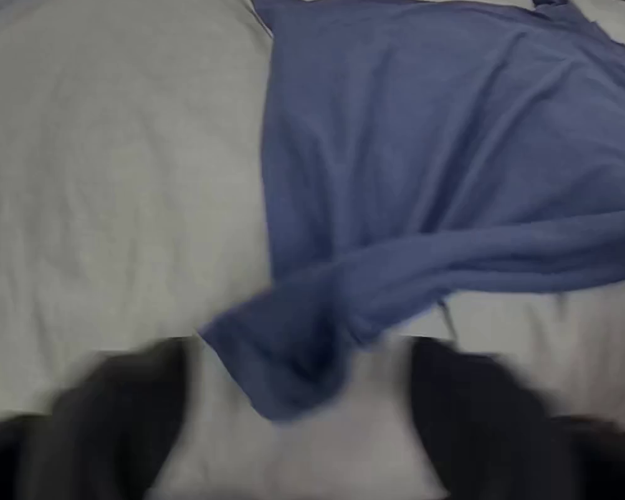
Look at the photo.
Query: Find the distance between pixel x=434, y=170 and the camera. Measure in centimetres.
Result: 20.6
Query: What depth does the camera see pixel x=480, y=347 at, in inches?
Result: 6.4
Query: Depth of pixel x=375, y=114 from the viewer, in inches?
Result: 9.2
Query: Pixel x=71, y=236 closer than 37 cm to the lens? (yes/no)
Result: yes
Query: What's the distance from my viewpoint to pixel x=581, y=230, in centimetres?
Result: 16.7
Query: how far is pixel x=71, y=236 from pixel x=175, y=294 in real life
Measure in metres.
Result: 0.079
